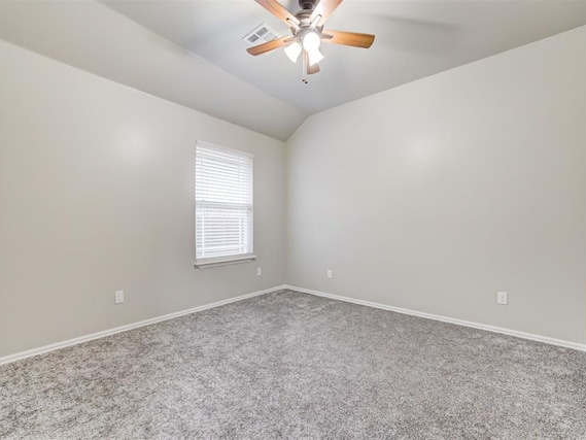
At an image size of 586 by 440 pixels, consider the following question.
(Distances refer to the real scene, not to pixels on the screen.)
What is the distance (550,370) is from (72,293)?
380 centimetres

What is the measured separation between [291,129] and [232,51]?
5.69 feet

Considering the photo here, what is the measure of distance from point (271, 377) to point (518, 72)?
11.0ft

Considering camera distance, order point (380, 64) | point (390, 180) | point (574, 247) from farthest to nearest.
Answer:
1. point (390, 180)
2. point (380, 64)
3. point (574, 247)

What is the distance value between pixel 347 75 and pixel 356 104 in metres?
0.63

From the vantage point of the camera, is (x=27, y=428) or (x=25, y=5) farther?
(x=25, y=5)

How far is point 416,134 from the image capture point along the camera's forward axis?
3.23m

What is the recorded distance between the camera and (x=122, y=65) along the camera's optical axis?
8.57 feet

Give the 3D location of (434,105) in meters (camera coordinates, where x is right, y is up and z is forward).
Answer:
(1.54, 1.25, 3.11)

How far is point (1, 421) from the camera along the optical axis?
4.98ft

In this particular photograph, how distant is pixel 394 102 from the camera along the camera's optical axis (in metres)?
3.38

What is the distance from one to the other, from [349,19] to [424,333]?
2.83 metres

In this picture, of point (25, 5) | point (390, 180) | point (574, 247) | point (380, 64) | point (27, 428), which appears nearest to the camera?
point (27, 428)

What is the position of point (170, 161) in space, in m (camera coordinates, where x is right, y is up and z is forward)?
(-1.35, 0.65, 3.18)

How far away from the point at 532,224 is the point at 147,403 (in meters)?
3.29

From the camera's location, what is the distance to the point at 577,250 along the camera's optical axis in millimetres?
2366

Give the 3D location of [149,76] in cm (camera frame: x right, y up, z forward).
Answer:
(-140, 140, 281)

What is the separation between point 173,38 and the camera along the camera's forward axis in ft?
8.29

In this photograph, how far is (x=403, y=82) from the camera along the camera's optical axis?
10.7ft

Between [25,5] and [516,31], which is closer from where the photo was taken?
[25,5]

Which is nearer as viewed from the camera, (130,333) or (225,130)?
(130,333)

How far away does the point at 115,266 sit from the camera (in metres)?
2.76

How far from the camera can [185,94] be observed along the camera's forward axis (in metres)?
3.13
